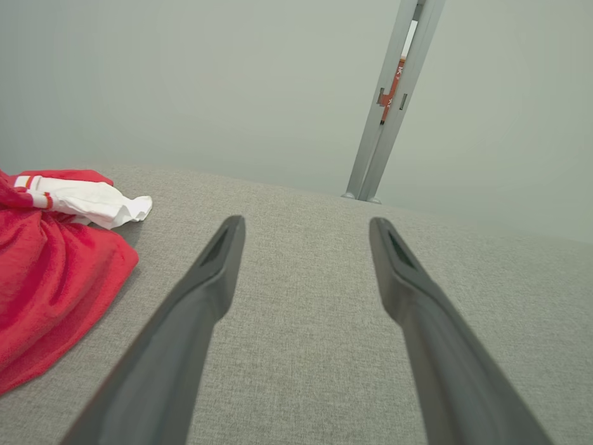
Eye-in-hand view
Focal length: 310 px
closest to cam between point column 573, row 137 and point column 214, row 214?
point column 214, row 214
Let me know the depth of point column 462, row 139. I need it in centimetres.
~70.9 cm
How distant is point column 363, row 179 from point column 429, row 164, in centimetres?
~15.8 cm
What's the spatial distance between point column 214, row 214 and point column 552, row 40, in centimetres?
~74.8 cm
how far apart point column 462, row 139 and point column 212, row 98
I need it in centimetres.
~57.7 cm
